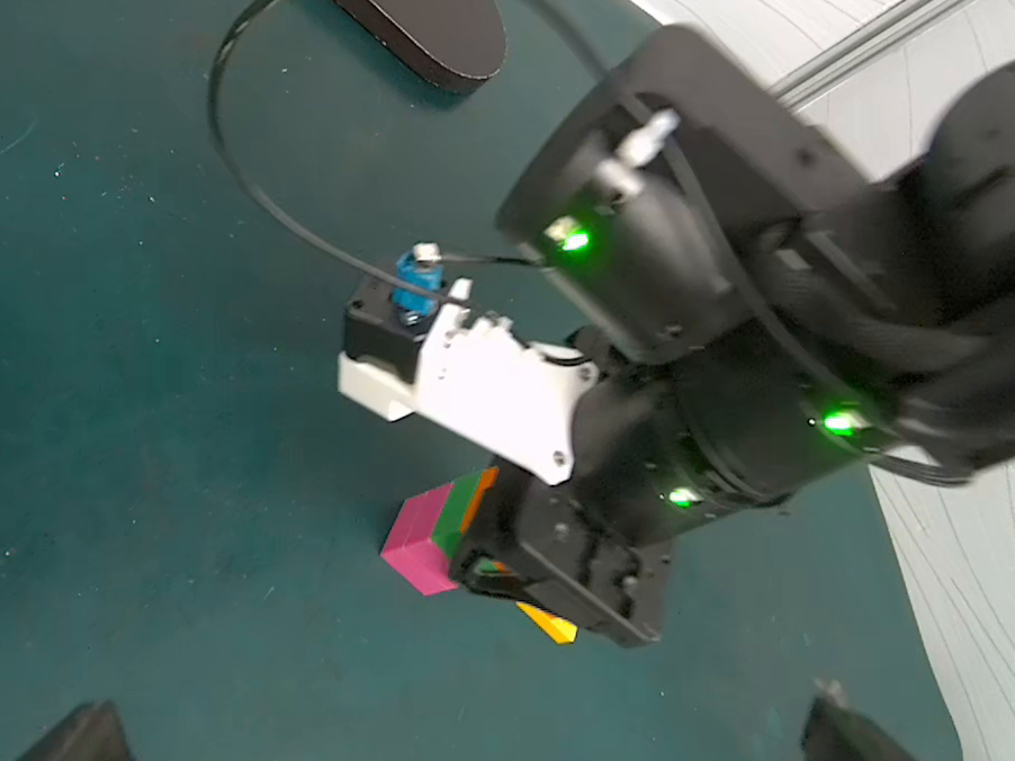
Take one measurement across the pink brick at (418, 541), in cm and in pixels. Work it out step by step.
Real size ≈ 4.2 cm
Edge pixels: (416, 497), (421, 594)
Apparent size = √((421 - 416)² + (594 - 497)²) = 97 px
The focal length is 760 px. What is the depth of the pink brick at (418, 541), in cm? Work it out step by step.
Distance = focal length × real size / apparent size = 760 × 4.2 / 97 = 32.9 cm
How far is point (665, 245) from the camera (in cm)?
17.8
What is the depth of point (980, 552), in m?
0.696
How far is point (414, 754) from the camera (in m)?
0.325
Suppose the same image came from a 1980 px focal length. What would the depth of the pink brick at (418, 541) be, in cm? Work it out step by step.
Distance = focal length × real size / apparent size = 1980 × 4.2 / 97 = 85.7 cm
